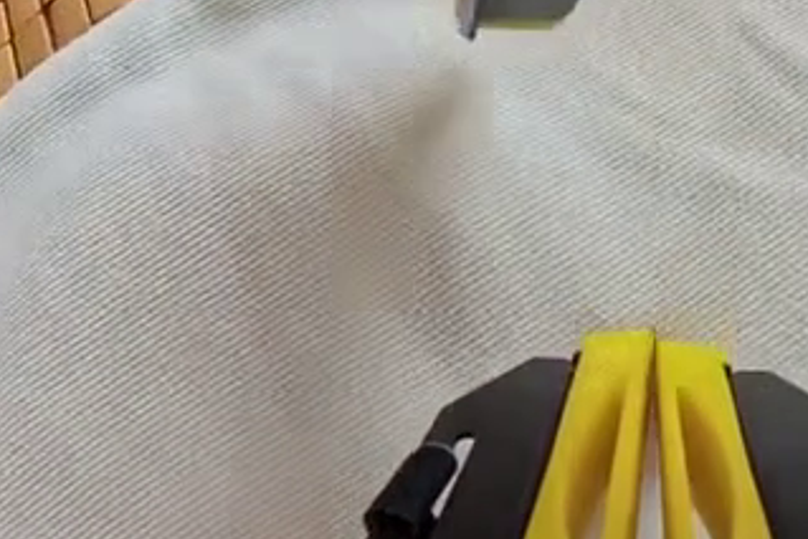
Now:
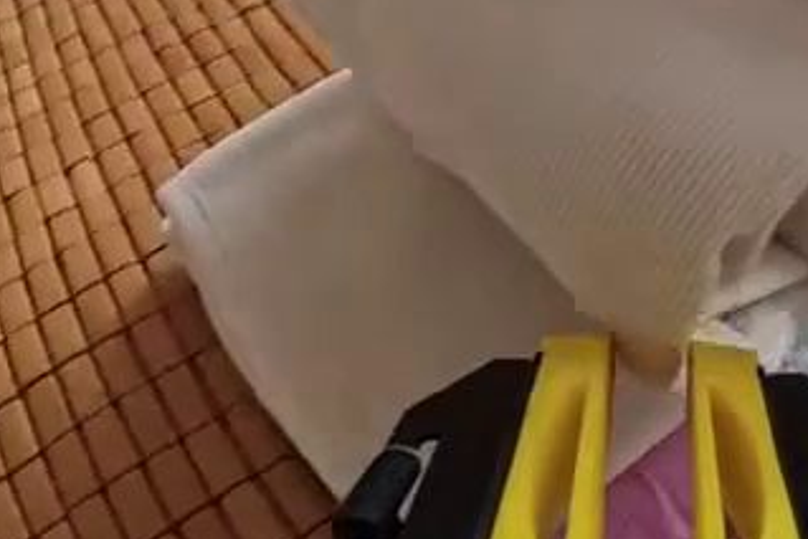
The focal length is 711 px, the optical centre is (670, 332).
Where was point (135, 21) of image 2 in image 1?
out of view
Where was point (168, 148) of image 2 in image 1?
out of view
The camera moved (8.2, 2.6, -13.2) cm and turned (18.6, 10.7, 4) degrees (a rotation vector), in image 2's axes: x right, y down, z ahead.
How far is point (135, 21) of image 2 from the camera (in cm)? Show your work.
Same point in image 1: out of view, so can't triangulate
Estimated depth: about 52.0 cm
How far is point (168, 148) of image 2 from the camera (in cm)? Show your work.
Same point in image 1: out of view, so can't triangulate
Estimated depth: about 46.1 cm
